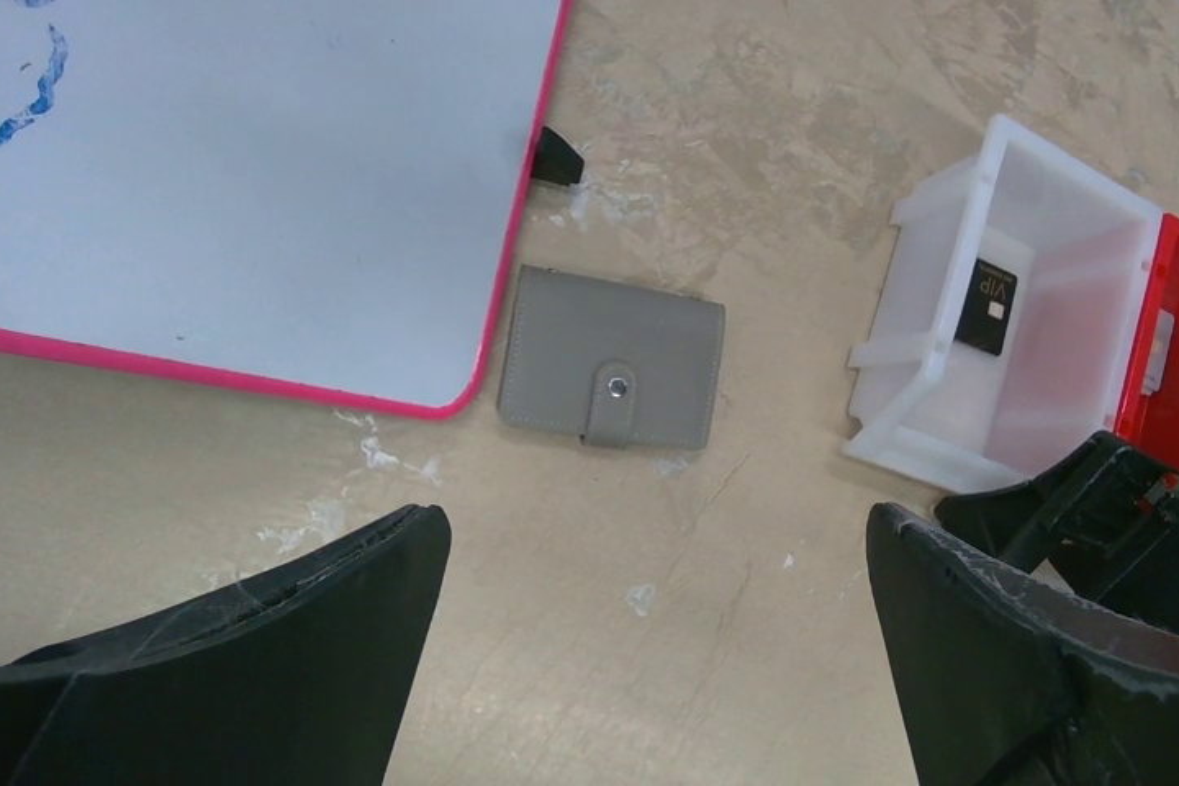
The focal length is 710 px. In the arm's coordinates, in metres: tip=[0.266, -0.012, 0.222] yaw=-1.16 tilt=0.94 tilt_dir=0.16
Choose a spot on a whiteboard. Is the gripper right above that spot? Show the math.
Whiteboard: pixel (257, 154)
Spot straight below the gripper: (533, 478)
Error right in the image ≈ -0.114 m
Error up in the image ≈ 0.128 m
Image right, in the arm's axes = (cos(yaw), sin(yaw)) = (cos(-1.16), sin(-1.16)) = (0.399, -0.917)
Image up, in the arm's axes = (-sin(yaw), cos(yaw)) = (0.917, 0.399)
Move = error right × image right + error up × image up = -0.114 × (0.399, -0.917) + 0.128 × (0.917, 0.399) = (0.072, 0.156) m
New position = tip + move = (0.266, -0.012) + (0.072, 0.156) = (0.338, 0.144) m
Distance to move = √(0.072² + 0.156²) = 0.172 m
Lined up (within 0.02 m)? 0.172 ≥ 0.02, so no
